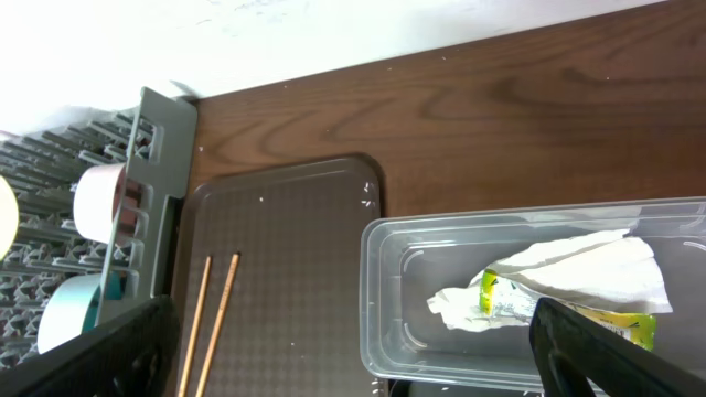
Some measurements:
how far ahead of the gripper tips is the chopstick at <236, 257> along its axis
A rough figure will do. Approx. 33 centimetres
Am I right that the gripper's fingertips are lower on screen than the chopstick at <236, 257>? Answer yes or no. Yes
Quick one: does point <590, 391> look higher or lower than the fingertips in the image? Lower
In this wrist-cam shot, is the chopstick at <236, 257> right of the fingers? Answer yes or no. No
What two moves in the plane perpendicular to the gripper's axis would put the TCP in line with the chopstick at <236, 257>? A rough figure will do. Left 15 centimetres, down 20 centimetres
